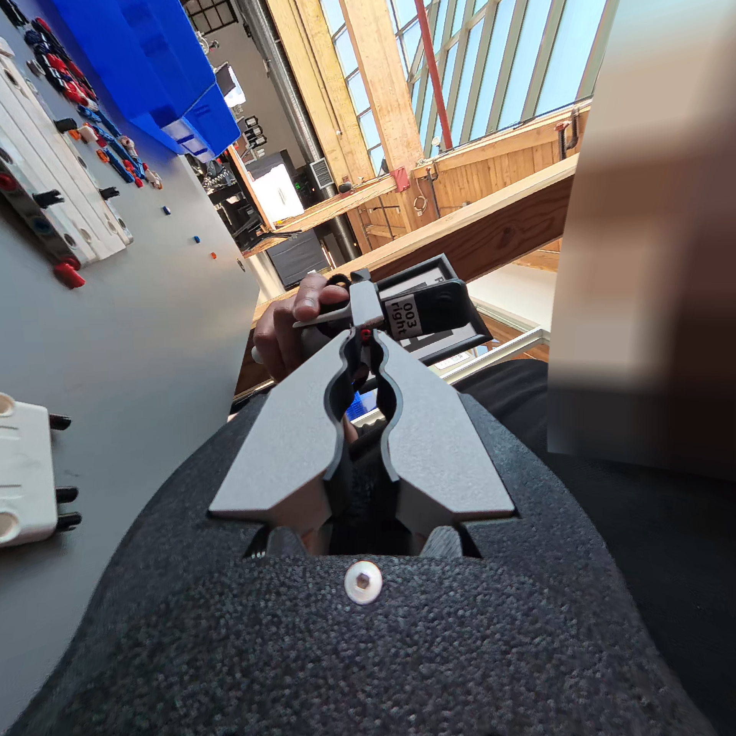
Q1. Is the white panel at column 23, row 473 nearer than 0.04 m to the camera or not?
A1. nope

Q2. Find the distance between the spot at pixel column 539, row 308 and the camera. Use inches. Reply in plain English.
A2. The depth of the spot at pixel column 539, row 308 is 119.4 in.

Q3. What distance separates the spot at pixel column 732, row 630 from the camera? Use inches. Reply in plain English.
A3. The spot at pixel column 732, row 630 appears at a camera distance of 5.6 in.

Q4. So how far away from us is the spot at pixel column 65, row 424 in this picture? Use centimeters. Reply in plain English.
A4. The depth of the spot at pixel column 65, row 424 is 10.1 cm.

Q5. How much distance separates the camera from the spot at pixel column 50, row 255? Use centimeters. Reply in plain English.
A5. The spot at pixel column 50, row 255 has a depth from the camera of 13.5 cm.

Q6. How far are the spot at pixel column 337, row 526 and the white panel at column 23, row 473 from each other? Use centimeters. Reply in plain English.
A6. The real-world distance between the spot at pixel column 337, row 526 and the white panel at column 23, row 473 is approximately 21.8 cm.

